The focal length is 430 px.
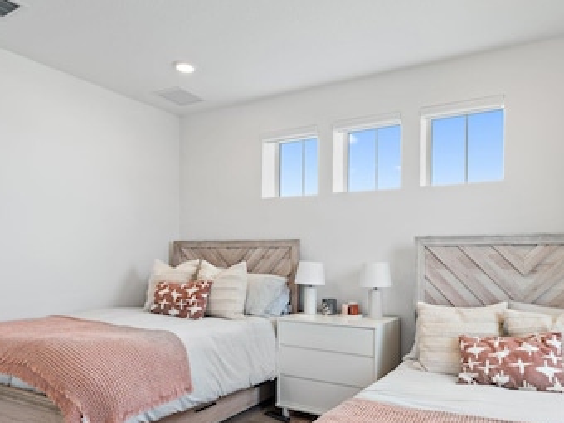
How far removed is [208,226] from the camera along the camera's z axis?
444 cm

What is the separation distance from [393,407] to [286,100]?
3026mm

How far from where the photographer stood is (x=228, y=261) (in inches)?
164

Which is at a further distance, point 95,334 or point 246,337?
point 246,337

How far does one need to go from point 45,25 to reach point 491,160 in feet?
10.2

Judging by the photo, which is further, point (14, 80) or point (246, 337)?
point (14, 80)

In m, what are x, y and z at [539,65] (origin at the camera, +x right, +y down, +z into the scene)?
(1.74, -0.96, 2.86)

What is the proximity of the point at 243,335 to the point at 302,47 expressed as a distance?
2.04m

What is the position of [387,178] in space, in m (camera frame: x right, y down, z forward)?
(0.88, -0.26, 3.52)

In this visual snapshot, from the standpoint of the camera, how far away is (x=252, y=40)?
3.09 meters

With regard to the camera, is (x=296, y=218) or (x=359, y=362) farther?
(x=296, y=218)

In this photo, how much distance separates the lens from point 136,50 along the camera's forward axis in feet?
10.9

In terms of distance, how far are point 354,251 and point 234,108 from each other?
1.87 meters

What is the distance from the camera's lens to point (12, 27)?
3133 mm

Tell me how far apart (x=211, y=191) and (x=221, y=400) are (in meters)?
2.22

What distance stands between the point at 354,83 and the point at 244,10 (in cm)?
124

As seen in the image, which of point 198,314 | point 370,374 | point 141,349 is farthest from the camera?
point 198,314

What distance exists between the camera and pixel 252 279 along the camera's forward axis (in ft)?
11.8

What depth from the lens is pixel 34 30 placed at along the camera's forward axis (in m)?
3.15

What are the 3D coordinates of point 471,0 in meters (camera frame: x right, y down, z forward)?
(1.08, -1.17, 2.49)

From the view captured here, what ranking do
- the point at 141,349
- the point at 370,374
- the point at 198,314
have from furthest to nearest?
1. the point at 198,314
2. the point at 370,374
3. the point at 141,349

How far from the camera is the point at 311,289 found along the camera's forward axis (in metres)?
3.44

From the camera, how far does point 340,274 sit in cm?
354
